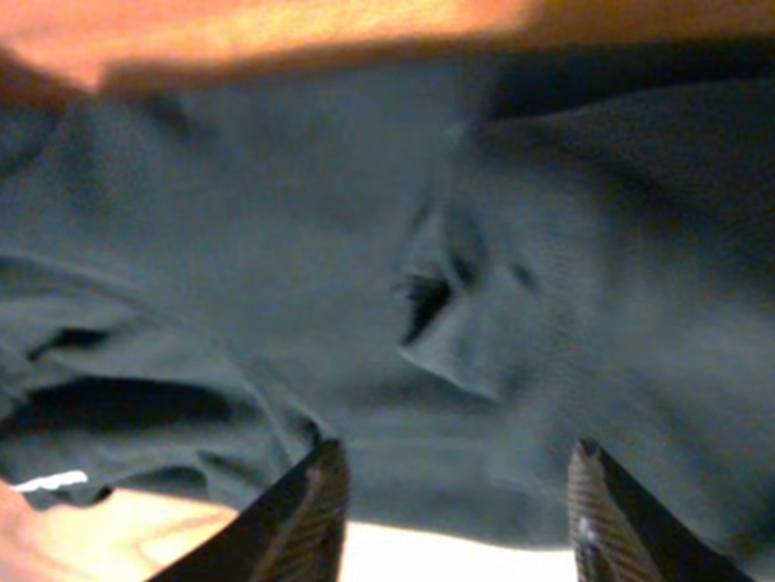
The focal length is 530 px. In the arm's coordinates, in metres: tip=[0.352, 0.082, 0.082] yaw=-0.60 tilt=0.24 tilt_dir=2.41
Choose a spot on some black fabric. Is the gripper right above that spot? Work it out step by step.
Black fabric: at (456, 264)
Going straight down, the gripper lands at: (516, 315)
Offset right in the image ≈ -0.020 m
Offset up in the image ≈ 0.014 m
Image right, in the arm's axes = (cos(yaw), sin(yaw)) = (cos(-0.60), sin(-0.60)) = (0.825, -0.565)
Image up, in the arm's axes = (-sin(yaw), cos(yaw)) = (0.565, 0.825)
Move = offset right × image right + offset up × image up = -0.020 × (0.825, -0.565) + 0.014 × (0.565, 0.825) = (-0.009, 0.023) m
New position = tip + move = (0.352, 0.082) + (-0.009, 0.023) = (0.343, 0.105) m
Distance to move = √((-0.009)² + 0.023²) = 0.025 m
Lined up (within 0.02 m)? 0.025 ≥ 0.02, so no
